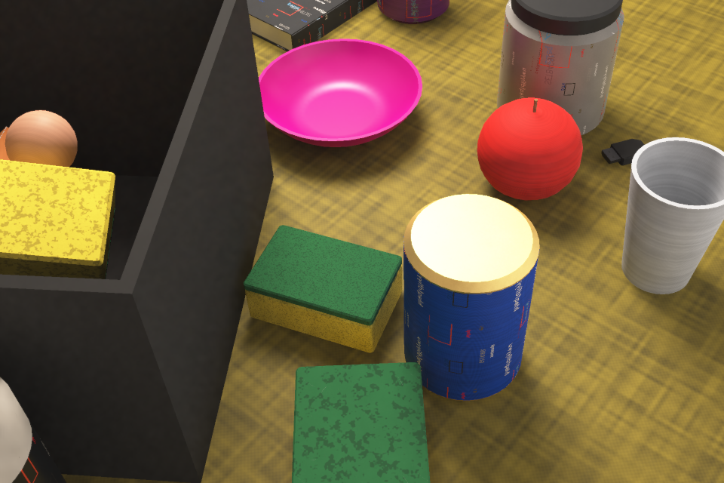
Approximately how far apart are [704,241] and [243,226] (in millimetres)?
294

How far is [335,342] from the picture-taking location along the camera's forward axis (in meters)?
0.559

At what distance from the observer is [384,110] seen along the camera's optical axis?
71.8cm

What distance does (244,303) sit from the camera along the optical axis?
587 millimetres

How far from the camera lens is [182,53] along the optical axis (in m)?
0.587

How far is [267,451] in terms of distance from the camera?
0.509m

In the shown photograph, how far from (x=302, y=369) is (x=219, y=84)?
17.3cm

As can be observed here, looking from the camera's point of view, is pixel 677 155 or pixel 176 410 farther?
pixel 677 155

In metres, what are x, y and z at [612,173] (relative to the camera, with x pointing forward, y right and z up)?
(0.661, 0.191, 0.052)

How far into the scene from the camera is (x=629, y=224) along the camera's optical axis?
55.6 cm

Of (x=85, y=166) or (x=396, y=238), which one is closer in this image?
(x=396, y=238)

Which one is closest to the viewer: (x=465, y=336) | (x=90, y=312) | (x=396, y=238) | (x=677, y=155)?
(x=90, y=312)

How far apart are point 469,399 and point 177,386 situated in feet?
0.586

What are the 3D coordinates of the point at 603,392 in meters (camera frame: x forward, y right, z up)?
(0.528, 0.148, -0.092)

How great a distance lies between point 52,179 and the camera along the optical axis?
46.5 centimetres

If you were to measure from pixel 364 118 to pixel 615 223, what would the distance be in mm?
220

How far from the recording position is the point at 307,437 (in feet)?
1.565
